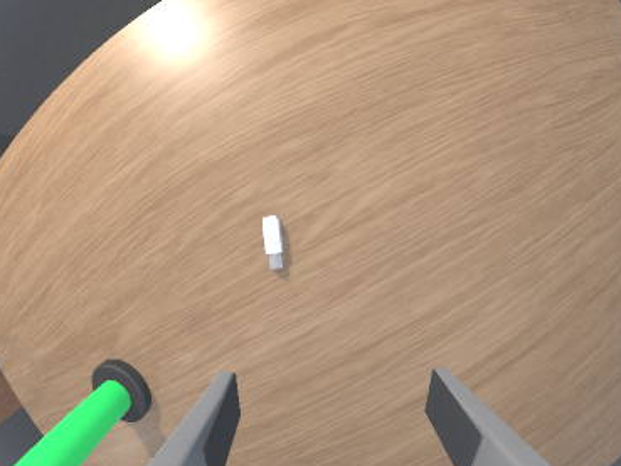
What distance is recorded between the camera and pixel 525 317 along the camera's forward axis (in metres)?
0.308

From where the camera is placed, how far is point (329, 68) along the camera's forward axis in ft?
0.977

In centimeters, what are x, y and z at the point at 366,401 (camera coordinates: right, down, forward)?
(6.5, 19.4, 31.7)

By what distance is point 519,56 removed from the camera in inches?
11.41

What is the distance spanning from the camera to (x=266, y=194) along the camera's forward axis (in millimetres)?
307

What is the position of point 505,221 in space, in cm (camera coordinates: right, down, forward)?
(22.0, -1.9, 30.3)

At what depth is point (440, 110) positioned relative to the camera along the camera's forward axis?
0.298m

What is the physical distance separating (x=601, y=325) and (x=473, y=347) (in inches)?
9.88

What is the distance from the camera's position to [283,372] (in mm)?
317

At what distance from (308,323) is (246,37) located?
1.062ft

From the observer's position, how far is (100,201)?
0.310 metres

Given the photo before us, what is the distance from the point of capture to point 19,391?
1.093ft

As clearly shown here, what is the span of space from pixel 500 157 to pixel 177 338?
42.3cm

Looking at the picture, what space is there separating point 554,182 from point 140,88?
51.0cm

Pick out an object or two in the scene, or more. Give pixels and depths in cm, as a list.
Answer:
- plug (273,241): 29.6 cm
